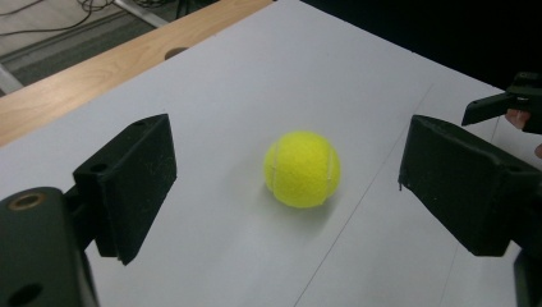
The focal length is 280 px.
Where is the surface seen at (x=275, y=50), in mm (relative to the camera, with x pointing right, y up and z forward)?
(9, 153, 413)

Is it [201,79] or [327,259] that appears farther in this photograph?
[201,79]

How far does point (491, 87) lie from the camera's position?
40.7 cm

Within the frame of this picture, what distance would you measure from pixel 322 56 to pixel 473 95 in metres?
0.22

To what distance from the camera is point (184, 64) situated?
0.37 metres

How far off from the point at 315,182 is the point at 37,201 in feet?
0.58

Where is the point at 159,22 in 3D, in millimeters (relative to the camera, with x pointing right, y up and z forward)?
(-629, 744, 1566)

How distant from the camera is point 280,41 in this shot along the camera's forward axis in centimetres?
42.7

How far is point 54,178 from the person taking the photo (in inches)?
9.67

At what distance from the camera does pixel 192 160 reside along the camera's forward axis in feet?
0.91

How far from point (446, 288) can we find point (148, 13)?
1884 mm

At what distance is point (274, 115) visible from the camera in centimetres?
33.0

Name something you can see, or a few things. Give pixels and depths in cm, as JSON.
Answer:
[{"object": "ball", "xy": [302, 169], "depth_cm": 21.3}]

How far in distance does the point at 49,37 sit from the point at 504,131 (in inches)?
74.41

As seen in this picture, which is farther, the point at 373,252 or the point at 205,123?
the point at 205,123

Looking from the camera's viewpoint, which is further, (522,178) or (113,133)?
(113,133)

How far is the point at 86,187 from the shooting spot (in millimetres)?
66

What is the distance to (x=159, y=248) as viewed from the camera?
8.65 inches
